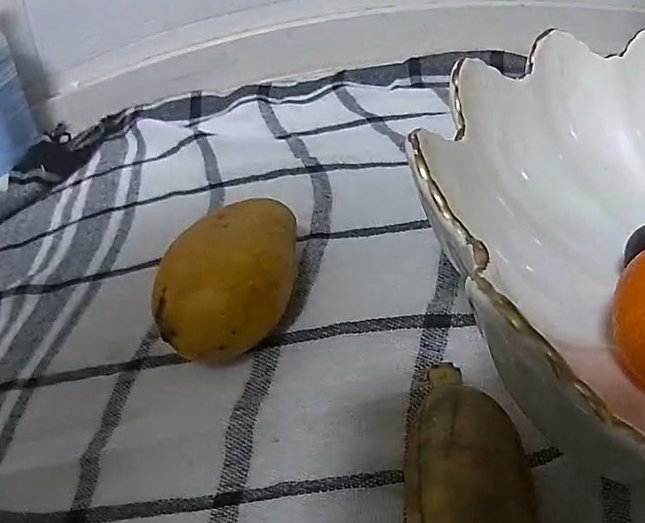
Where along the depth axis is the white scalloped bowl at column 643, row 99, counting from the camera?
About 21.3 centimeters.
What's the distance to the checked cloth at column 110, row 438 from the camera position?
It's roughly 17.0 centimeters from the lens.
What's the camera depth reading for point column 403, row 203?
I'd estimate 24.0 centimeters.
